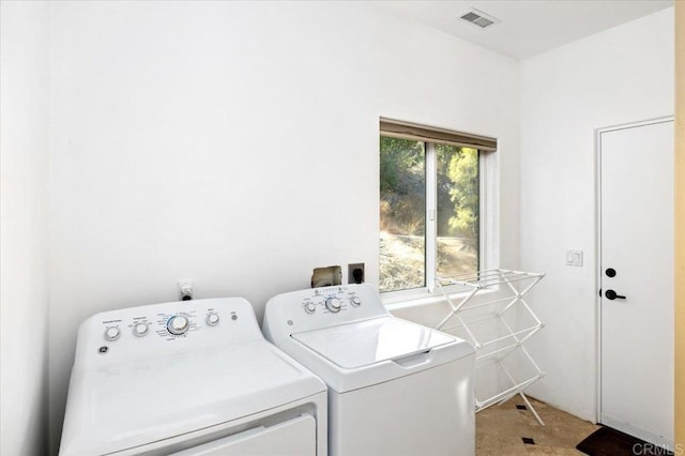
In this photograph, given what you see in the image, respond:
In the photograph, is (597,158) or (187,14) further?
(597,158)

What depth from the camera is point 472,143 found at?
279 centimetres

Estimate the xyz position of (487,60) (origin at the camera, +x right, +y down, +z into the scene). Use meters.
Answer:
(1.09, -1.26, 2.85)

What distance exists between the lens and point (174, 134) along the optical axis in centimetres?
166

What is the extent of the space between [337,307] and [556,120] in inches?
88.5

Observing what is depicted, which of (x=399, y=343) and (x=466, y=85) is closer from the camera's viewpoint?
(x=399, y=343)

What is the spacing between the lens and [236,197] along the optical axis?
5.92 ft

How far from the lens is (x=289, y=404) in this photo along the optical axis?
1.12m

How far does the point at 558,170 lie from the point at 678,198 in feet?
5.14

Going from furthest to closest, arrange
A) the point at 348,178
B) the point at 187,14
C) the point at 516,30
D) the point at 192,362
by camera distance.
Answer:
the point at 516,30, the point at 348,178, the point at 187,14, the point at 192,362

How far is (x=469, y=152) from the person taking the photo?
297 centimetres

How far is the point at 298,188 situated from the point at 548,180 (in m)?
2.01

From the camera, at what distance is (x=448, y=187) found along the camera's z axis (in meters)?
2.83

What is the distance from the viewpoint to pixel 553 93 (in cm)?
284

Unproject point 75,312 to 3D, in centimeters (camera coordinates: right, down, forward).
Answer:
(-104, 33, 147)

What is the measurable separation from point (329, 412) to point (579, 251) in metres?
2.30

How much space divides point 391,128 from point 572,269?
5.50ft

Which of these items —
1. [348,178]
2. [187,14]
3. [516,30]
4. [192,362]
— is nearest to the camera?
[192,362]

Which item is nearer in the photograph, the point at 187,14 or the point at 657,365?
the point at 187,14

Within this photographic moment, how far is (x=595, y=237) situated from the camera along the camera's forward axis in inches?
102

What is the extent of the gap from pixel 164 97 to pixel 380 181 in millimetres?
1329

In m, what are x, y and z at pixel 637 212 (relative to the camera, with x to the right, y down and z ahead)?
(1.87, -0.10, 2.40)

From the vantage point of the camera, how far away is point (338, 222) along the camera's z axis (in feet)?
6.97
